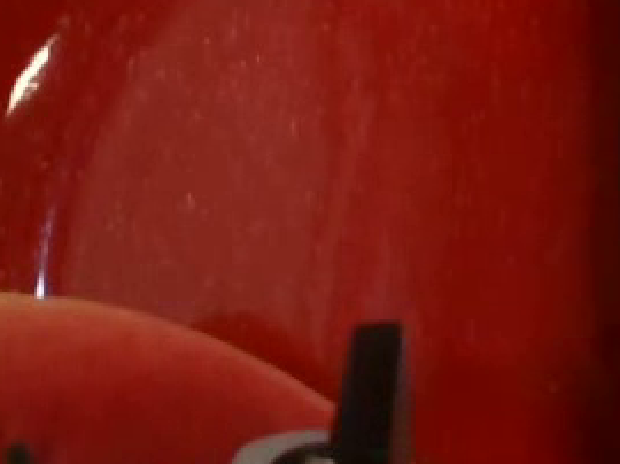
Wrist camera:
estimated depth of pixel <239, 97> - 25.0 cm
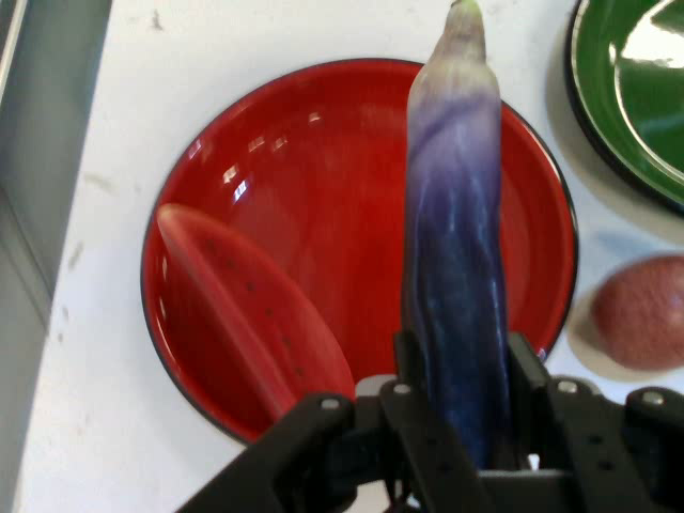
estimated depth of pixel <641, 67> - 40.0 cm
